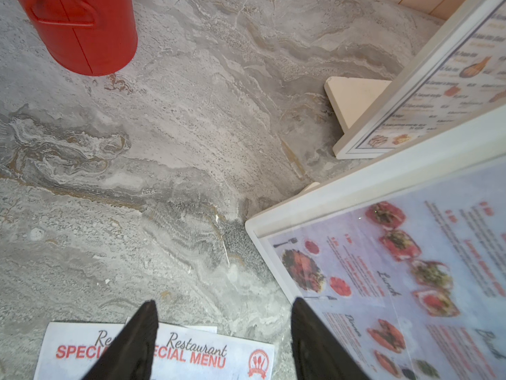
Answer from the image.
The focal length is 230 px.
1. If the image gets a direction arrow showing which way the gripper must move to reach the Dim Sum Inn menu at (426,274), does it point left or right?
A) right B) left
A) right
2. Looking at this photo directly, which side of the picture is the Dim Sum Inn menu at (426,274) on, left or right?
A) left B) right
B) right
